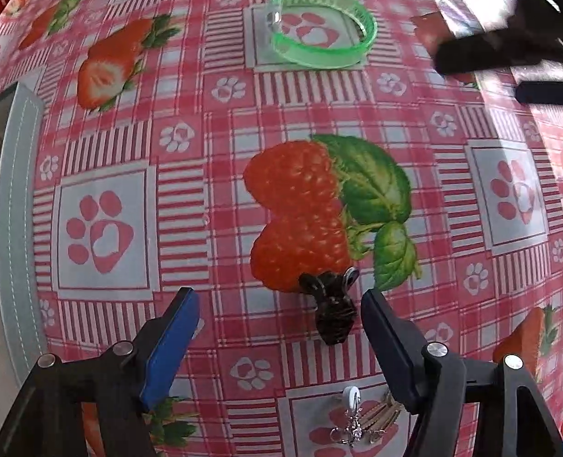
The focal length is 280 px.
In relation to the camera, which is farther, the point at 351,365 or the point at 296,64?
the point at 296,64

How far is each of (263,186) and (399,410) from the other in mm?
140

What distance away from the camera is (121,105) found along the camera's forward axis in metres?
0.14

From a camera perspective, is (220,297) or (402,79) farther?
(402,79)

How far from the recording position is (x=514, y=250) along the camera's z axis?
133 millimetres

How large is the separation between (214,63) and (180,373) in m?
0.17

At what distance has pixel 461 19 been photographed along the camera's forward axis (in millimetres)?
165

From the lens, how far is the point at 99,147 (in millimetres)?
138

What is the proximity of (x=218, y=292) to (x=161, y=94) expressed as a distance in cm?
11.8

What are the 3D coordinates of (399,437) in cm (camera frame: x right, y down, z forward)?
(6.7, 11.9, 11.8)

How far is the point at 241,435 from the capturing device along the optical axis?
117mm

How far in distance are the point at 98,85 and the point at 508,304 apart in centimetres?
30.2

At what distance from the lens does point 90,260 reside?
0.13m

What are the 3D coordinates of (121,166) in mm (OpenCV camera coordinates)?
(-88, -34, 137)

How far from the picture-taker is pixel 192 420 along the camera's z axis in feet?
0.39

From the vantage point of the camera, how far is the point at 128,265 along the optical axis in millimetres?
129

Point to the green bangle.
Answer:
(324, 26)
